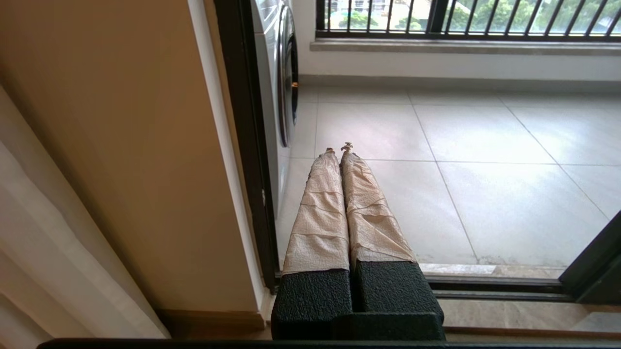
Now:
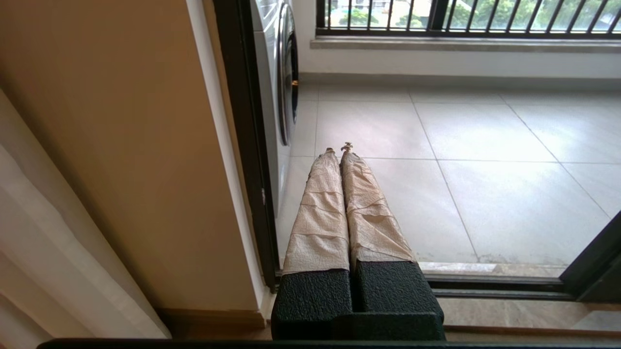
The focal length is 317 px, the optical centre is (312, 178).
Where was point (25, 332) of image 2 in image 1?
[25, 332]
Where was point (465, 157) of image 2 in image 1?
[464, 159]
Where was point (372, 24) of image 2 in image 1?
[372, 26]
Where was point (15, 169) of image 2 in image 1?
[17, 169]
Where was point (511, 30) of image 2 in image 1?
[510, 33]
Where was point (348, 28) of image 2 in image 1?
[348, 30]
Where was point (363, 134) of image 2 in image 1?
[362, 136]
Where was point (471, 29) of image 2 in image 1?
[470, 31]
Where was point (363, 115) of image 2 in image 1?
[363, 117]
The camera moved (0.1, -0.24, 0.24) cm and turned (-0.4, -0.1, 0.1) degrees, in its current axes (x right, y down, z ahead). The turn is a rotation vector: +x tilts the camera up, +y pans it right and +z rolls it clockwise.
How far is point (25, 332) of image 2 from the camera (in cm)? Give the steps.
Match in image 1: (25, 332)
Lens distortion: small
Corrected for the turn = (25, 332) rotated by (0.4, 0.1, -0.1) degrees = (27, 330)
Disparity in x = 27 − 25 = 2 px, too small to triangulate
Estimated depth ≈ 45.3 cm
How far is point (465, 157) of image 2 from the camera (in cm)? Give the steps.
Match in image 1: (464, 159)
Lens distortion: small
Corrected for the turn = (464, 159) rotated by (0.4, 0.1, -0.1) degrees = (465, 156)
Disparity in y = 156 − 157 = -1 px, too small to triangulate
Estimated depth ≈ 148.7 cm
